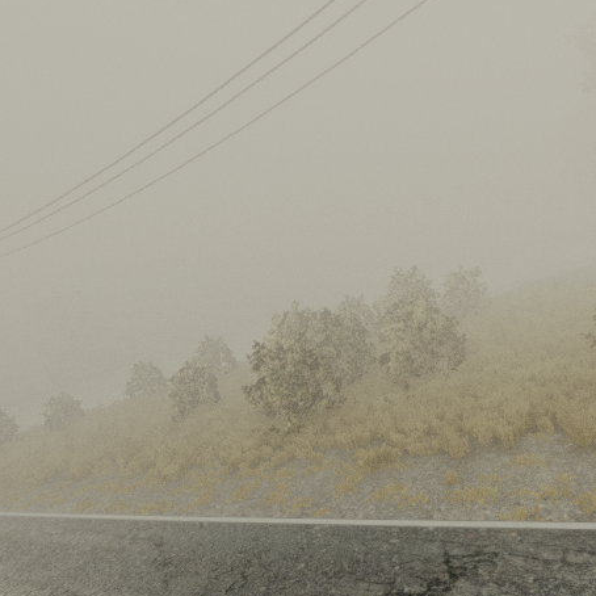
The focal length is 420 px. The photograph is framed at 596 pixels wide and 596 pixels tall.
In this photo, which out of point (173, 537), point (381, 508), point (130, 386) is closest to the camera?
point (381, 508)

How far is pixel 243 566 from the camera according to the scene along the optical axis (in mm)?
7071

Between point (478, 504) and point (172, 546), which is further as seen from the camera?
point (172, 546)

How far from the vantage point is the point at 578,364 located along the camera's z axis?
11.3 metres

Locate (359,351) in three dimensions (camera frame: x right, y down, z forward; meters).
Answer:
(2.50, 2.19, 16.57)

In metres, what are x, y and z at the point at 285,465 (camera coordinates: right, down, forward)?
(-0.30, 4.56, 11.18)

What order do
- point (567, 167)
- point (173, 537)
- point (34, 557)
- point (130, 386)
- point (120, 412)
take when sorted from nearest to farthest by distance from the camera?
point (173, 537)
point (34, 557)
point (120, 412)
point (130, 386)
point (567, 167)

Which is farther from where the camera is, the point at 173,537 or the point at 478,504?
the point at 173,537

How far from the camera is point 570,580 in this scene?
15.2ft

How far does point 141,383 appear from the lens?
96.5 ft

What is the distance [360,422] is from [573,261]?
29.7 meters

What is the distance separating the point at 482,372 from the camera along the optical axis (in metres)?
13.7

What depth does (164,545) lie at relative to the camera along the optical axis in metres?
8.68

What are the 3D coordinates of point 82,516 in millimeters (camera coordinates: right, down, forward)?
(-5888, 6074, 11831)

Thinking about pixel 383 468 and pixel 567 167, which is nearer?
pixel 383 468

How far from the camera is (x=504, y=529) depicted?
19.3 feet

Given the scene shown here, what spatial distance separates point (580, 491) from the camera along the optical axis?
20.8 feet

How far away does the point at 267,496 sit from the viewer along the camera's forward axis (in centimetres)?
976

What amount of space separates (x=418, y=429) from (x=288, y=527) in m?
4.50

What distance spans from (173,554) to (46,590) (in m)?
2.59
